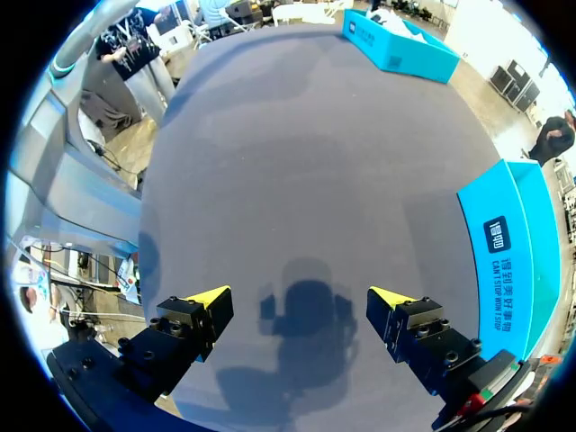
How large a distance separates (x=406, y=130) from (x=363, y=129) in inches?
4.00

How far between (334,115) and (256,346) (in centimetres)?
42.8

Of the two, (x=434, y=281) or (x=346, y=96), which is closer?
(x=434, y=281)

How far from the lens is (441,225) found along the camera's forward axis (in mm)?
265

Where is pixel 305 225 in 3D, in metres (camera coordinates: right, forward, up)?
(0.007, 0.276, -0.006)

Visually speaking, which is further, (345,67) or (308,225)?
(345,67)

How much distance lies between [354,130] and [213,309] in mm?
355

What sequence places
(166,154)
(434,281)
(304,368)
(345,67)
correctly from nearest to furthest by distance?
(304,368) → (434,281) → (166,154) → (345,67)

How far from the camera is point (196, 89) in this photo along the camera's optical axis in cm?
39.6

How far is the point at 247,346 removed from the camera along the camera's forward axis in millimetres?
230

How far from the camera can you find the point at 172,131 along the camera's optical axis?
350 mm

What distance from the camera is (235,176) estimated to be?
302mm

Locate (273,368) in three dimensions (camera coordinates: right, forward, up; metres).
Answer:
(-0.041, 0.219, -0.220)

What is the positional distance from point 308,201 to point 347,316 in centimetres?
18.0

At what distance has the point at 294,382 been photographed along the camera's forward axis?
210 mm

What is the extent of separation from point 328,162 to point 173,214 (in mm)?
292

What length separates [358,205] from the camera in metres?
0.28

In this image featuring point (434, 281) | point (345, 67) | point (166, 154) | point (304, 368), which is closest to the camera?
point (304, 368)

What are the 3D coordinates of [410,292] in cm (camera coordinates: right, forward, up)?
(16.9, 24.1, -10.8)

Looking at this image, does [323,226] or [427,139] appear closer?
[323,226]

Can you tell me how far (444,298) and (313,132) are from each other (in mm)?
375

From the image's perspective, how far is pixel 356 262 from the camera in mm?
258

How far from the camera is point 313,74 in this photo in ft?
1.24
